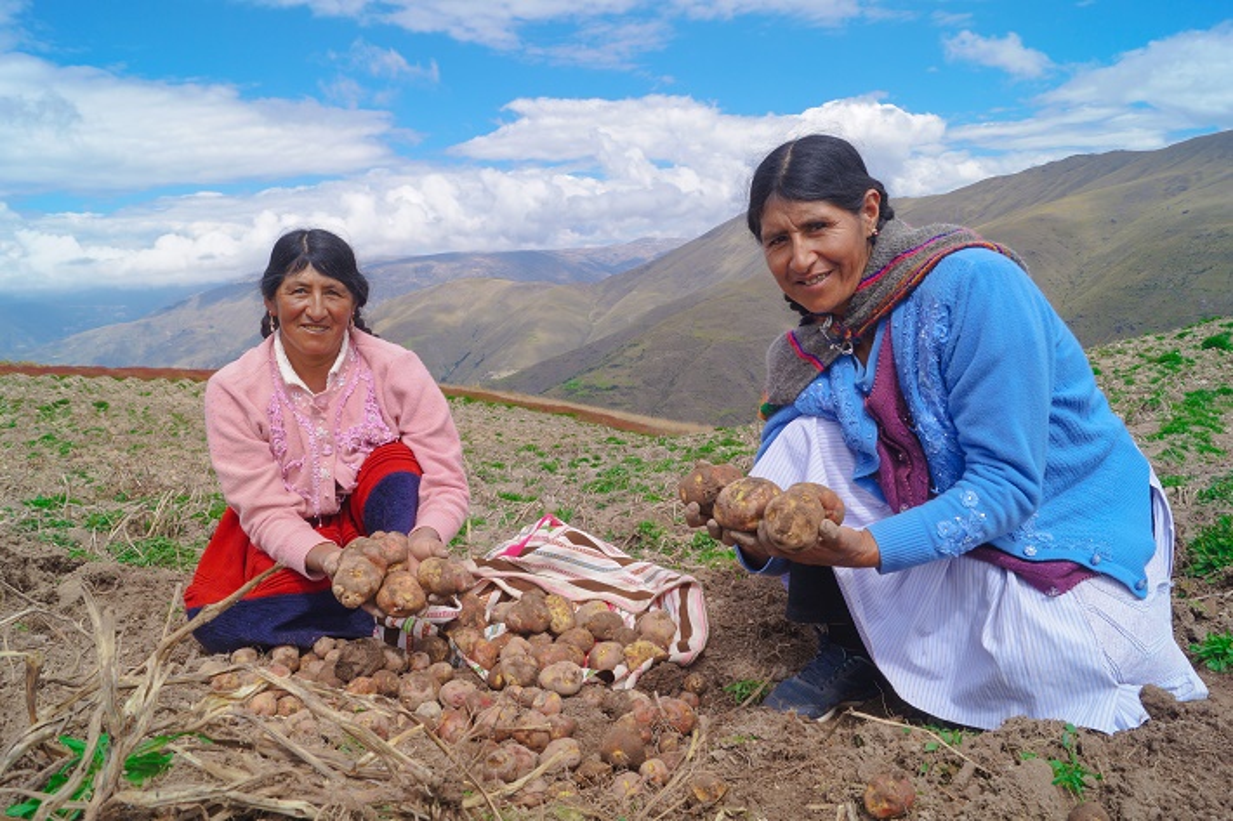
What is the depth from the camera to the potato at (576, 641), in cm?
154.0
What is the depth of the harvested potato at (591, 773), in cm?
112.0
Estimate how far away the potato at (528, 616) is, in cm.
156.0
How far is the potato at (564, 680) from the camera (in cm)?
137.5
